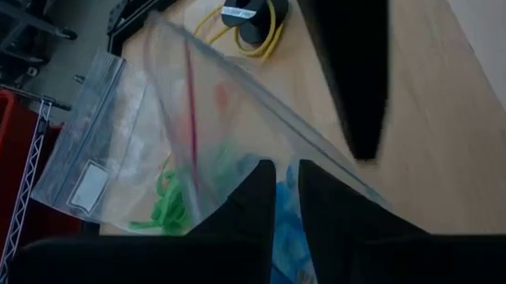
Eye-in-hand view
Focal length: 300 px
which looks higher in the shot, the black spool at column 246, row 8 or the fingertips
The black spool at column 246, row 8

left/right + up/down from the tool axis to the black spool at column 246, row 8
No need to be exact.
Left by 1 inch, up by 2 inches

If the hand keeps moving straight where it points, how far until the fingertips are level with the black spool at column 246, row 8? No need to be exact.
9 inches

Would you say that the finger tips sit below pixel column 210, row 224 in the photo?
No

